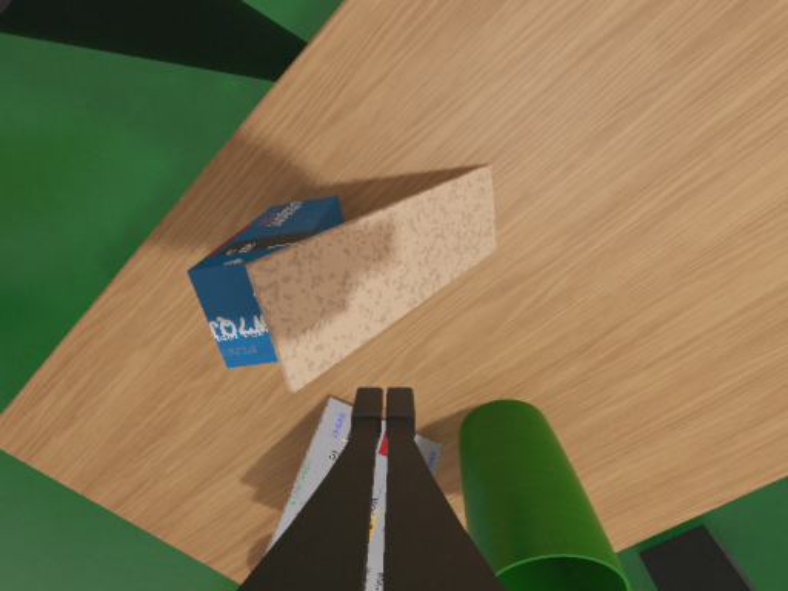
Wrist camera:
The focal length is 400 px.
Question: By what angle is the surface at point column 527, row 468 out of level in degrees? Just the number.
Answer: 89

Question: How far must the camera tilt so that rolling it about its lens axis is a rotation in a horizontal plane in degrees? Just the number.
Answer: 26

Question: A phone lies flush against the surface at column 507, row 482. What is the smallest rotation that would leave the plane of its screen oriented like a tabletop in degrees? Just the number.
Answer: 89

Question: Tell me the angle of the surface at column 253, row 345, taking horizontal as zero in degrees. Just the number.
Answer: 0

